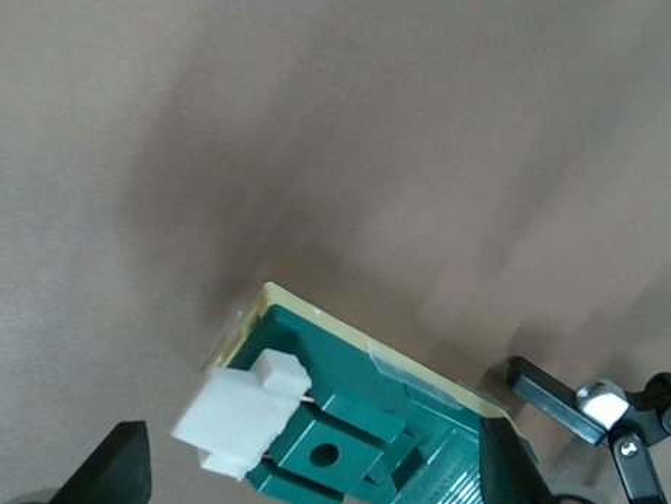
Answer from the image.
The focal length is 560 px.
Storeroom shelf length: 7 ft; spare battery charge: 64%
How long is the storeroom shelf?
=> The storeroom shelf is 7 ft long.
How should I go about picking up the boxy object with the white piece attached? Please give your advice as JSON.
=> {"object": "green boxy object with a white piece", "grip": "hold it by opposite sides of the main body", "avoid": "pulling on the white piece or the clear tape", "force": "gentle but firm"}
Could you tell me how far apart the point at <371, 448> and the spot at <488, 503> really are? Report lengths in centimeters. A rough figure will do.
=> 4
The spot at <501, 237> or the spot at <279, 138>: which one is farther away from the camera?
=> spot at <501, 237>
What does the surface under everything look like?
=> Plain, matte greyish-brown surface
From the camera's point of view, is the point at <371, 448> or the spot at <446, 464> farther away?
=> spot at <446, 464>
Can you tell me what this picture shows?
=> A green plastic boxy object with a cream edge and a white piece attached sits on a plain greyish-brown surface, with black gripper parts visible near the bottom and right.
